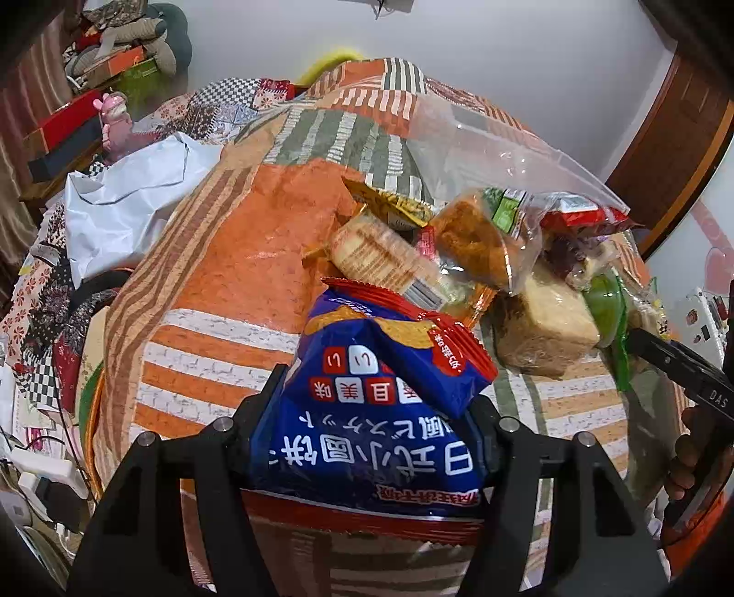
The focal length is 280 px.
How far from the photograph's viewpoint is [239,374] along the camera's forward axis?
0.127 meters

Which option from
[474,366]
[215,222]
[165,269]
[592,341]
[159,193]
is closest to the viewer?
[474,366]

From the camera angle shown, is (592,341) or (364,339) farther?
(592,341)

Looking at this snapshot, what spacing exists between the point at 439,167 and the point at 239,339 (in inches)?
7.80

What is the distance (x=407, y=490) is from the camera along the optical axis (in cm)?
6.2

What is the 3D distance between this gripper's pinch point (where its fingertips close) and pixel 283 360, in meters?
0.044

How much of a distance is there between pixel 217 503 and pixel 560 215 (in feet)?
0.626

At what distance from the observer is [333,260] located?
0.155m

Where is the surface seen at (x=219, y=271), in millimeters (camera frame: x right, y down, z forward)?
(-94, -16, 160)

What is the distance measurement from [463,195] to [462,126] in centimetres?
6.9

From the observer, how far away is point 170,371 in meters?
0.118

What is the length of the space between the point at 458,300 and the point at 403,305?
0.050m

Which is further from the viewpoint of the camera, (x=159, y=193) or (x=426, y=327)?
(x=159, y=193)

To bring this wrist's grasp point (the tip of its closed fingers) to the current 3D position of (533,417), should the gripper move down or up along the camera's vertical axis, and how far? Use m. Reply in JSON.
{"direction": "down", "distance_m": 0.029}

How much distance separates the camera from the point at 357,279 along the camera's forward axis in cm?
14.7

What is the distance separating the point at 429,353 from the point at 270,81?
1.023 meters

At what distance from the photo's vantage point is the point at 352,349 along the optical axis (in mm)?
77

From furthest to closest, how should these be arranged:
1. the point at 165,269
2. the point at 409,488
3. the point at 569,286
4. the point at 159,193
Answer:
the point at 159,193, the point at 165,269, the point at 569,286, the point at 409,488

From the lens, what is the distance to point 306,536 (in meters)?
0.082

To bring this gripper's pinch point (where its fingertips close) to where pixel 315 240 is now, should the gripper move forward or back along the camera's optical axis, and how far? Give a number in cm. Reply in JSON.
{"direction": "forward", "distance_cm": 5.3}

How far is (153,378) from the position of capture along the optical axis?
114 millimetres

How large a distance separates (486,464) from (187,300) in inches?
6.60

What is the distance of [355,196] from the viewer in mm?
183

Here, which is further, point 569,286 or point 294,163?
point 294,163

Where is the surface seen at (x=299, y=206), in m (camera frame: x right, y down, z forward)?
(-0.053, -0.070, 0.208)

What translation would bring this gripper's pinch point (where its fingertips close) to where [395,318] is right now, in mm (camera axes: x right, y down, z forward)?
(9, -28, -39)

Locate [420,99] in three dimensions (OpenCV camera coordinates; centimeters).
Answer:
(5.7, -21.3, 24.8)
